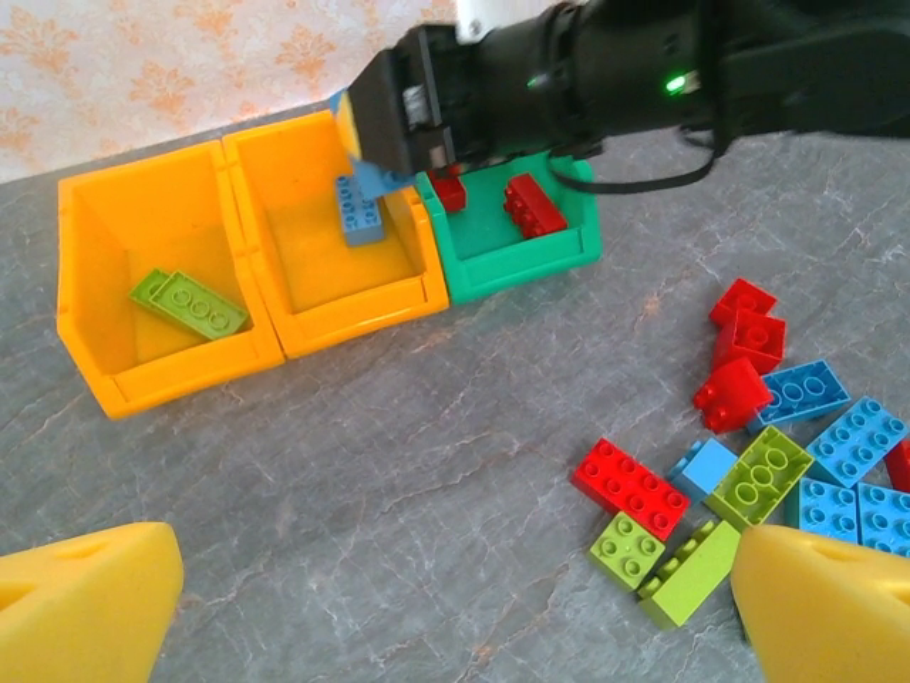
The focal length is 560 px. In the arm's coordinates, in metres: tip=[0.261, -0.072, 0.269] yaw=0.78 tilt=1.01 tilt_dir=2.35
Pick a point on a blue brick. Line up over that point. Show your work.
Blue brick: at (860, 437)
Going straight down, the gripper lands at: (458, 646)
Error right in the picture ≈ 0.255 m
Error up in the picture ≈ 0.115 m
Picture right, in the arm's axes = (cos(yaw), sin(yaw)) = (cos(0.78), sin(0.78)) = (0.711, 0.703)
Picture up, in the arm's axes = (-sin(yaw), cos(yaw)) = (-0.703, 0.711)
Move = error right · picture right + error up · picture up = 0.255 · (0.711, 0.703) + 0.115 · (-0.703, 0.711) = (0.100, 0.261) m
New position = tip + move = (0.261, -0.072) + (0.100, 0.261) = (0.361, 0.189) m
Distance to move = √(0.100² + 0.261²) = 0.280 m
Already lined up (within 0.02 m)? 0.280 ≥ 0.02, so no
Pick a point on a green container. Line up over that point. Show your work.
Green container: at (498, 256)
Going straight down, the gripper lands at: (458, 646)
Error right in the picture ≈ 0.030 m
Error up in the picture ≈ 0.242 m
Picture right, in the arm's axes = (cos(yaw), sin(yaw)) = (cos(0.78), sin(0.78)) = (0.711, 0.703)
Picture up, in the arm's axes = (-sin(yaw), cos(yaw)) = (-0.703, 0.711)
Move = error right · picture right + error up · picture up = 0.030 · (0.711, 0.703) + 0.242 · (-0.703, 0.711) = (-0.149, 0.193) m
New position = tip + move = (0.261, -0.072) + (-0.149, 0.193) = (0.112, 0.121) m
Distance to move = √((-0.149)² + 0.193²) = 0.244 m
Already lined up (within 0.02 m)? 0.244 ≥ 0.02, so no
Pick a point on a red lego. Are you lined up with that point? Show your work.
Red lego: at (612, 477)
Going straight down, the gripper lands at: (458, 646)
Error right in the picture ≈ 0.095 m
Error up in the picture ≈ 0.092 m
Picture right, in the arm's axes = (cos(yaw), sin(yaw)) = (cos(0.78), sin(0.78)) = (0.711, 0.703)
Picture up, in the arm's axes = (-sin(yaw), cos(yaw)) = (-0.703, 0.711)
Move = error right · picture right + error up · picture up = 0.095 · (0.711, 0.703) + 0.092 · (-0.703, 0.711) = (0.003, 0.132) m
New position = tip + move = (0.261, -0.072) + (0.003, 0.132) = (0.264, 0.060) m
Distance to move = √(0.003² + 0.132²) = 0.132 m
Lined up (within 0.02 m)? 0.132 ≥ 0.02, so no
